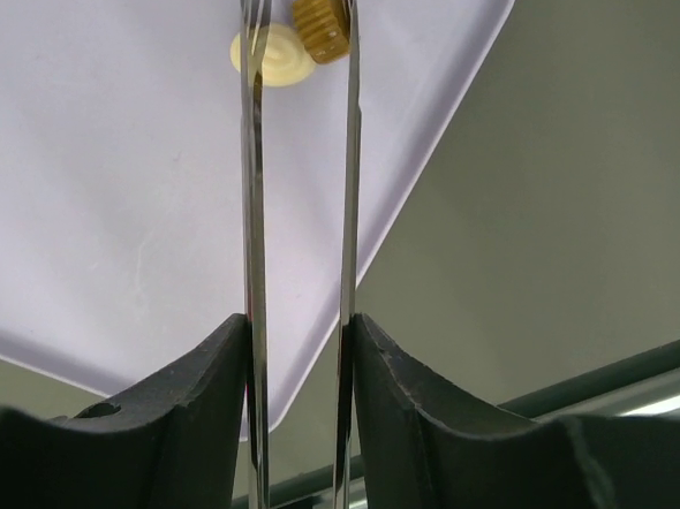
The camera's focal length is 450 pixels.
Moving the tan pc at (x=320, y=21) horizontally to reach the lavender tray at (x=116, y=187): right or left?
Left
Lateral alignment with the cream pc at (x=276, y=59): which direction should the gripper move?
Left
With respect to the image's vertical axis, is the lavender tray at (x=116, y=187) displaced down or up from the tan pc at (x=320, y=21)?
Down
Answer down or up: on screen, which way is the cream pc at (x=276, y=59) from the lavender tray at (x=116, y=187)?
Up
